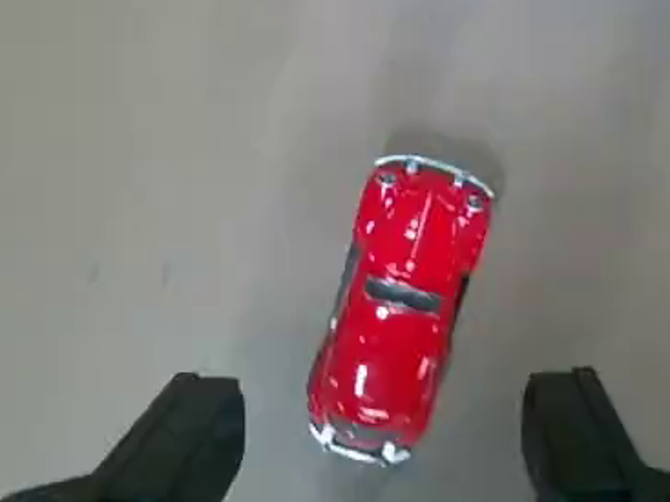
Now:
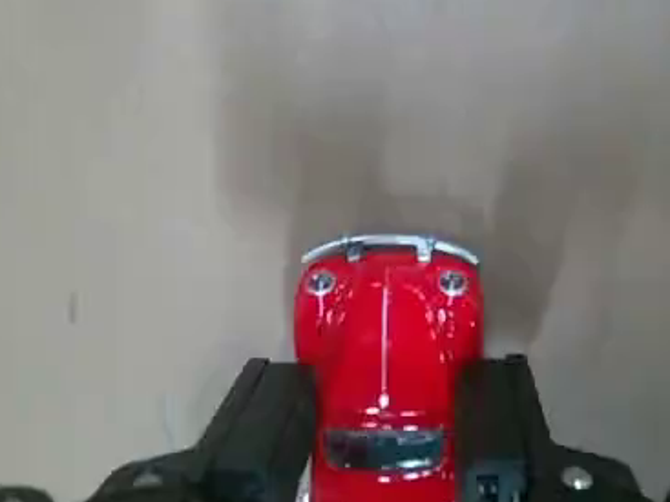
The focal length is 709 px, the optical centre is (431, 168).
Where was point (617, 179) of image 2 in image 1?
[553, 273]
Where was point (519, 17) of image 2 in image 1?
[515, 155]
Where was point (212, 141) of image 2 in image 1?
[294, 185]
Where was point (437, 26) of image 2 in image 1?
[461, 148]
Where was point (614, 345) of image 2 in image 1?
[526, 380]
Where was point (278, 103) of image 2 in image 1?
[345, 171]
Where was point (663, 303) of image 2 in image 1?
[564, 360]
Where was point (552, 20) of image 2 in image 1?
[535, 163]
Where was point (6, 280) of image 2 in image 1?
[127, 242]
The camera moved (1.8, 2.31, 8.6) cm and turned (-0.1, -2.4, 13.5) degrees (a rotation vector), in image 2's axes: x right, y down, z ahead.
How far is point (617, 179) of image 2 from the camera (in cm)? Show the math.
Match in image 1: (553, 273)
Lens distortion: small
Without the rotation = (553, 273) rotated by (0.1, 2.4, -13.5) degrees = (605, 238)
Disparity in y = 238 - 179 = 59 px
Pixels from centre = 238 - 168 = 70 px
Depth = (focal length * move down - pixels from centre * move ahead) / disparity = (709 * 2.31 - 70 * 8.6) / 59 = (1637.79 - 602) / 59 = 1035.79 / 59 = 17.6 cm
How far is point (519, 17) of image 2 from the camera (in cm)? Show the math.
Match in image 1: (515, 155)
Lens distortion: small
Without the rotation = (515, 155) rotated by (0.1, 2.4, -13.5) degrees = (539, 131)
Disparity in y = 131 - 17 = 114 px
Pixels from centre = 131 - 168 = -37 px
Depth = (focal length * move down - pixels from centre * move ahead) / disparity = (709 * 2.31 - (-37) * 8.6) / 114 = (1637.79 - (-318.2)) / 114 = 1955.99 / 114 = 17.2 cm
